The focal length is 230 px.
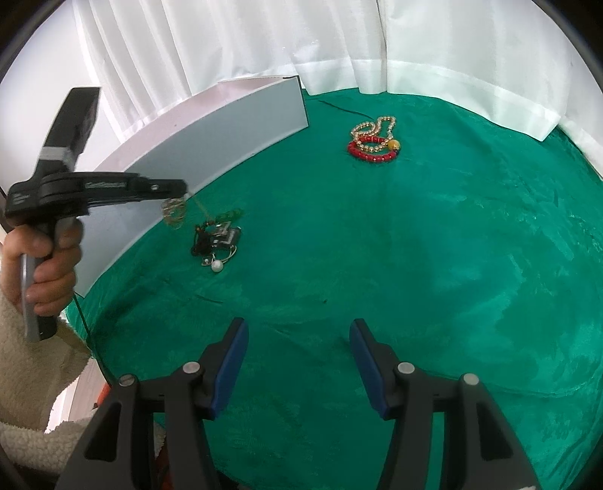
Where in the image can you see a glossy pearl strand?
(373, 128)

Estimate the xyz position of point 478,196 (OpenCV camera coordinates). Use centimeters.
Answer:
(20.0, -7.0, 19.2)

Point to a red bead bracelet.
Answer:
(375,158)

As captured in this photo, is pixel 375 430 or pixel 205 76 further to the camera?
pixel 205 76

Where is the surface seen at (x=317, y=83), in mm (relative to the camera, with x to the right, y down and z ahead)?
(49, -433, 448)

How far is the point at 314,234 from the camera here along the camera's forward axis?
21.1 centimetres

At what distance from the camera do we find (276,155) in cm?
31.6

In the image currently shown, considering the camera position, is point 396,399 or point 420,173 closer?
point 396,399

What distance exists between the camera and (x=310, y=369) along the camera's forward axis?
141 mm

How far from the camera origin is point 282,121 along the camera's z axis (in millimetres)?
324

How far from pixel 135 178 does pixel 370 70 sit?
51.8 centimetres

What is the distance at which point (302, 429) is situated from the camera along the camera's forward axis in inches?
4.73

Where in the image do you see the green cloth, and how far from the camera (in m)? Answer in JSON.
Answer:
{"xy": [433, 264], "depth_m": 0.165}

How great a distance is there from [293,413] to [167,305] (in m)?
0.152

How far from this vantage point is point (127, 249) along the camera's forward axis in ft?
0.899

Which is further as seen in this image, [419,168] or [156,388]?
[419,168]

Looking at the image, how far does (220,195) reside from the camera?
28.6 centimetres

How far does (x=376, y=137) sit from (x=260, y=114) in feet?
0.568

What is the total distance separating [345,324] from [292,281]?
5.6cm

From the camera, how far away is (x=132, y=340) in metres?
0.182
